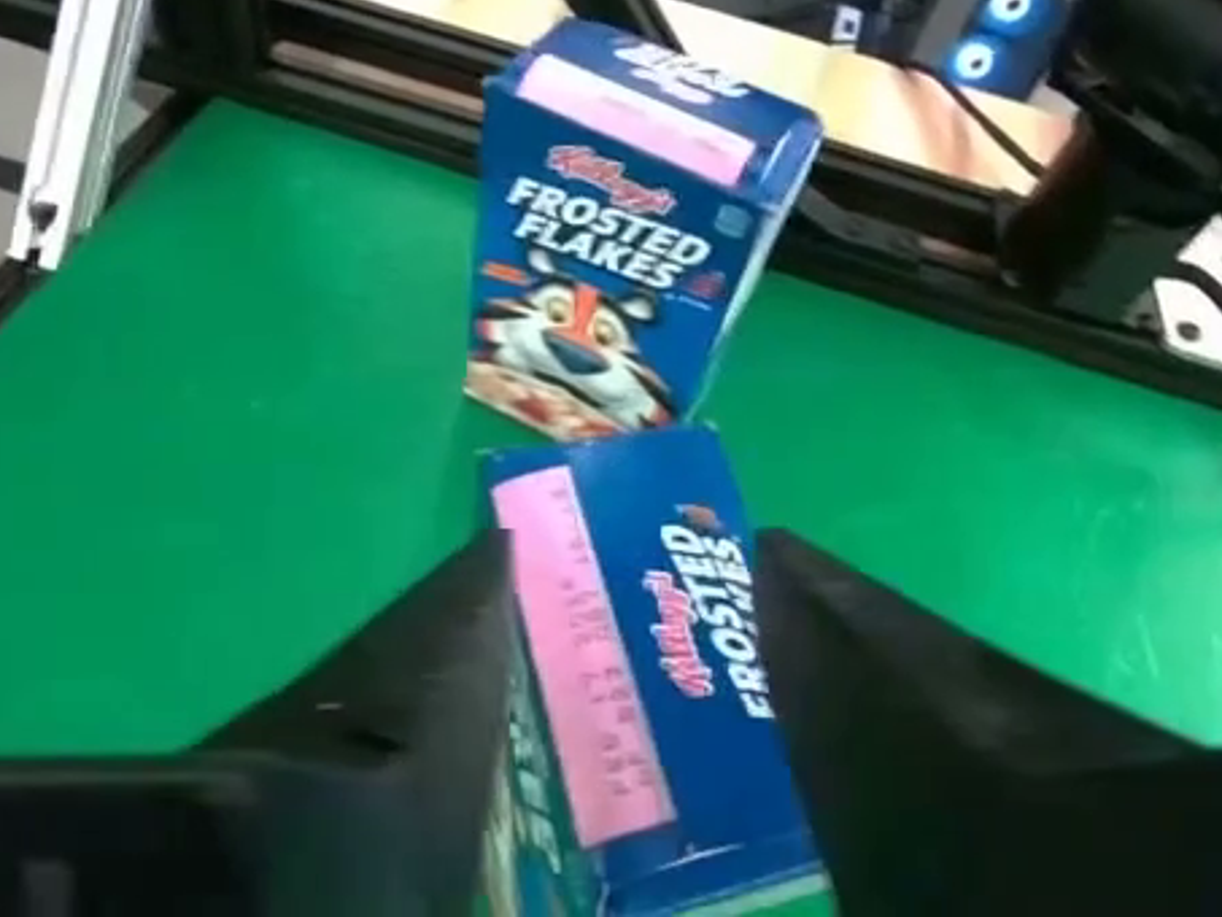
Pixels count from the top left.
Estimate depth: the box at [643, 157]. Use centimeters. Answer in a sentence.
The distance from the camera to the box at [643, 157] is 19.6 centimeters.
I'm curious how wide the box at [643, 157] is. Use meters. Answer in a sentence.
To fit around the box at [643, 157], the fingers should spread 0.073 meters.
